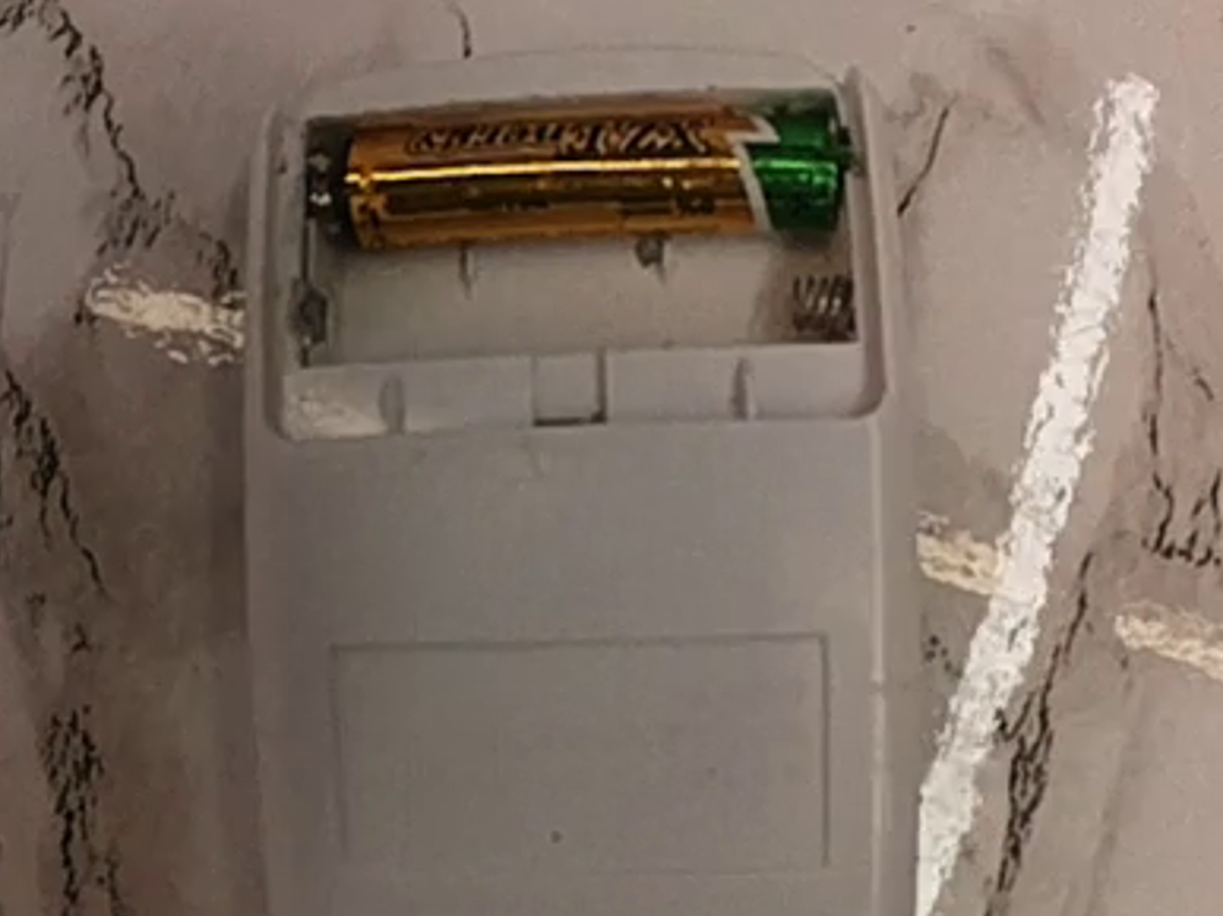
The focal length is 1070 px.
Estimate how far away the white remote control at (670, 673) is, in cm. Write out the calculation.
Real span ≈ 5.2 cm
Edges: (255, 681), (918, 669)
Span in the image = √((918 − 255)² + (681 − 669)²) = 663 px
Depth = focal length × real span / span in the image = 1070 × 5.2 / 663 = 8.4 cm
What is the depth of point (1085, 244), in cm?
9.5
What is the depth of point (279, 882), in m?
0.083
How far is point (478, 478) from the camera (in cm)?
8.0
